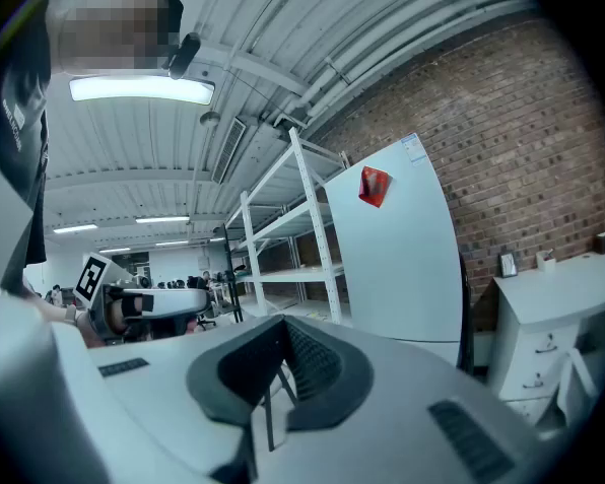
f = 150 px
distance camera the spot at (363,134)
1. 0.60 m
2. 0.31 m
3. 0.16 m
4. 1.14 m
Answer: 4.
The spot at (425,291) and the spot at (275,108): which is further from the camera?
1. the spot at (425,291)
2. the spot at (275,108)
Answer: 2.
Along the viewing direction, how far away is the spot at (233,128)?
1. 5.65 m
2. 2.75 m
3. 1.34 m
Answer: 3.
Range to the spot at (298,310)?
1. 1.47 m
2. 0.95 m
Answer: 1.
